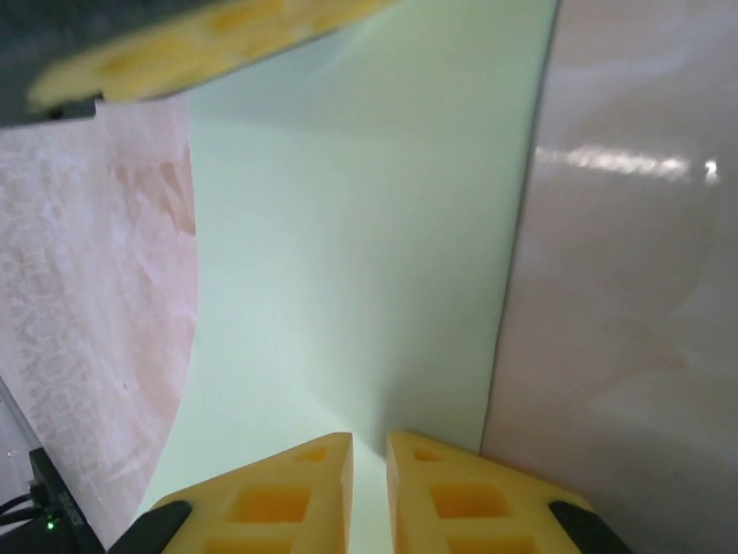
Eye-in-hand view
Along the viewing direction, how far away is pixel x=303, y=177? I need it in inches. 3.7 inches
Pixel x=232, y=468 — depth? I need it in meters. 0.144 meters
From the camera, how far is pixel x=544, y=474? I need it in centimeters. 7.1 centimeters
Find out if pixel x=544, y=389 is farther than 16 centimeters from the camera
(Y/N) N
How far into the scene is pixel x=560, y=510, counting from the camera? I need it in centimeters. 6.0 centimeters
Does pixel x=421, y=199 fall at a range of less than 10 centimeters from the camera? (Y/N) Y
